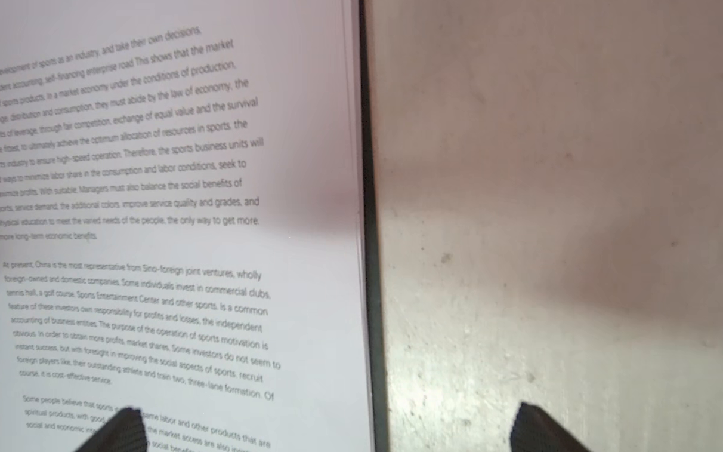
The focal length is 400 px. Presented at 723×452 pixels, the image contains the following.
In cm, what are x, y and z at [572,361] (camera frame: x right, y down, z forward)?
(6.3, 3.8, 13.1)

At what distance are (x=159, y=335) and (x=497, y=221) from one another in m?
0.143

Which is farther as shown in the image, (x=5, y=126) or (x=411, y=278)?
(x=5, y=126)

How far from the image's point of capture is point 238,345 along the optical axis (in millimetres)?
159

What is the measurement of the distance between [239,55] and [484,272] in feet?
0.353

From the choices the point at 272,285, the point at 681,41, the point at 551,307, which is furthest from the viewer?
the point at 272,285

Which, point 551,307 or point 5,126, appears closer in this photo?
point 551,307

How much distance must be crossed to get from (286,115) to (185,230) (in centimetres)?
6.1

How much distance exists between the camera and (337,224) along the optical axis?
0.456ft

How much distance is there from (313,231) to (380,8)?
0.072 metres

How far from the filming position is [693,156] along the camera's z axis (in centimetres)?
11.3

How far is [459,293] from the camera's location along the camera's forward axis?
135 millimetres

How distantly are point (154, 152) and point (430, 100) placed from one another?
0.108 metres

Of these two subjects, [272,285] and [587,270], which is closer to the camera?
[587,270]

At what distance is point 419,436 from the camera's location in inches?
5.83

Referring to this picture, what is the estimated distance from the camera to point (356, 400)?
5.93 inches

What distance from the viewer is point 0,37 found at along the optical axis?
159 millimetres

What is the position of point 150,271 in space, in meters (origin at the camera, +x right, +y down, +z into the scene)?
(-0.089, 0.018, 0.163)

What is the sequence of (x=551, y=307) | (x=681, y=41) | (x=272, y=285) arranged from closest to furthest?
(x=681, y=41) < (x=551, y=307) < (x=272, y=285)

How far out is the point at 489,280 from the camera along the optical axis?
5.19 inches

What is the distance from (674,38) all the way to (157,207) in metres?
0.174

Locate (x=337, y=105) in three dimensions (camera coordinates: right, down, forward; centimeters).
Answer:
(-0.9, -3.8, 13.1)

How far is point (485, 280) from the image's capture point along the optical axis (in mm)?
132
